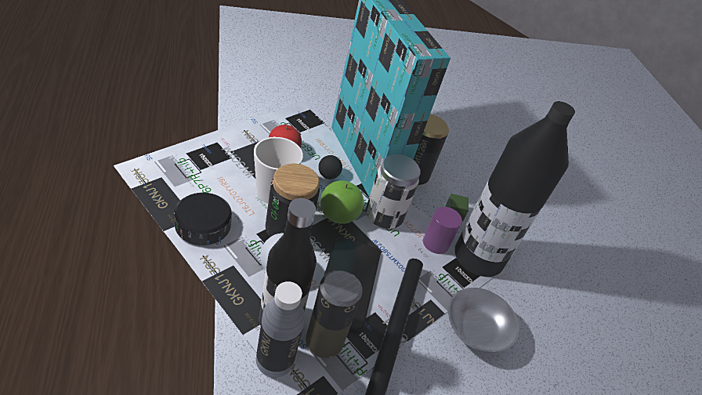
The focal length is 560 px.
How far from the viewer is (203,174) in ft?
3.134

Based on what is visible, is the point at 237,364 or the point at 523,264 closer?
the point at 237,364

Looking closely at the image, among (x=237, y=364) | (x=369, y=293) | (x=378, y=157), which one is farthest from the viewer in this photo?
(x=378, y=157)

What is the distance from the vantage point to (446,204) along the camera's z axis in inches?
39.82

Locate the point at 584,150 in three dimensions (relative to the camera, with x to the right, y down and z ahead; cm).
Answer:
(51.1, -10.2, 123.1)

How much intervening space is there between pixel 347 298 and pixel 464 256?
30.7 cm

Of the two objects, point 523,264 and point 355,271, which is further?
point 523,264

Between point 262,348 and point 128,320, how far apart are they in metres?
1.153

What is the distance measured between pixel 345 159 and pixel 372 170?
10.2cm

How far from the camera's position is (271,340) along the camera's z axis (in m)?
0.667

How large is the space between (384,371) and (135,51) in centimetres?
235.4

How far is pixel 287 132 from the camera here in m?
0.990

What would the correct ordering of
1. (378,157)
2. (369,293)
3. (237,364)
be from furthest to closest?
1. (378,157)
2. (369,293)
3. (237,364)

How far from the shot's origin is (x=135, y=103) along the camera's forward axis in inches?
93.51

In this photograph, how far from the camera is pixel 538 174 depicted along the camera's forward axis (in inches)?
29.83

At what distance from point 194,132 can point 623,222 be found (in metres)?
1.732

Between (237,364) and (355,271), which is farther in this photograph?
(355,271)

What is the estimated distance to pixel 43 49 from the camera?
2.507m

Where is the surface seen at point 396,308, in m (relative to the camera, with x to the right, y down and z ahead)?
(0.065, 0.161, 0.814)

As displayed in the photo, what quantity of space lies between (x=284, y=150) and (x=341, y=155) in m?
0.158

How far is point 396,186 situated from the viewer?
87.9cm

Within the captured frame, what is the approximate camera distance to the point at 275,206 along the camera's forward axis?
830mm

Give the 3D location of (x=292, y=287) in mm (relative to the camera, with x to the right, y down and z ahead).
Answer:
(-67, 103, 643)
